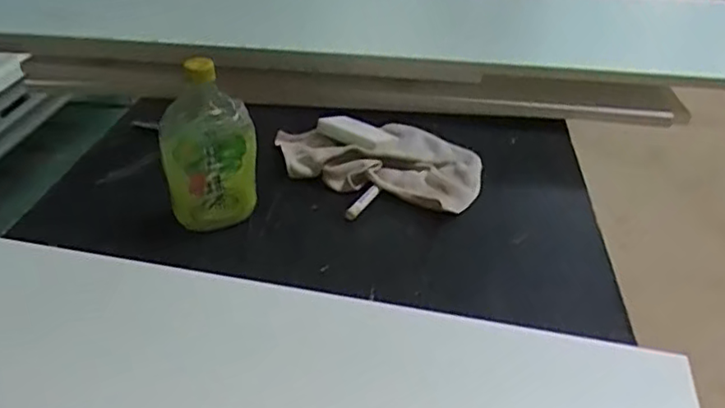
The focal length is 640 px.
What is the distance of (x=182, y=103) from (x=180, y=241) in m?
0.157

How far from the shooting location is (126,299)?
732 millimetres

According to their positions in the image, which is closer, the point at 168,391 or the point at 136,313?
the point at 136,313

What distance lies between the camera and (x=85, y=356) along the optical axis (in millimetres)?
843

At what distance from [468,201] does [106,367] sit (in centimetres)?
51.7

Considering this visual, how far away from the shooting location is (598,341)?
579mm

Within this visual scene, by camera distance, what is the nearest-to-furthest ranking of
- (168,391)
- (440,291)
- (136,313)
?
(440,291), (136,313), (168,391)

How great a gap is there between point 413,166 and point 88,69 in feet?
1.884

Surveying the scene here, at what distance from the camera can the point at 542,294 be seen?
2.224 ft

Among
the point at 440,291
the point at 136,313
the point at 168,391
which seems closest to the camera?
the point at 440,291

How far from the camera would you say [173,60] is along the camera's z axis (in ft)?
3.236

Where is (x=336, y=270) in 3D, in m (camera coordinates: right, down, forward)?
(-0.028, 0.071, 0.689)

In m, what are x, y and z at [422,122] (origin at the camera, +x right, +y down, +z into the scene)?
(0.090, -0.124, 0.968)

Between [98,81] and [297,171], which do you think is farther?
[98,81]

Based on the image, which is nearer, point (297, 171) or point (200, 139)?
point (200, 139)

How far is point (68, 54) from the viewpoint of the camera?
1000mm

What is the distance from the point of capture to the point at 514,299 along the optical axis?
671 mm

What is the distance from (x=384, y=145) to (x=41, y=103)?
1443 millimetres

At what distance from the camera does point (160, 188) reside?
80.8 centimetres

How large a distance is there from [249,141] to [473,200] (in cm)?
29.7

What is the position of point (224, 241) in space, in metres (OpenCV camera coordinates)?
(-0.161, 0.044, 0.748)

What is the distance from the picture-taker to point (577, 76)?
100.6cm

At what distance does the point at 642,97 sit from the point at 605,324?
0.538 meters
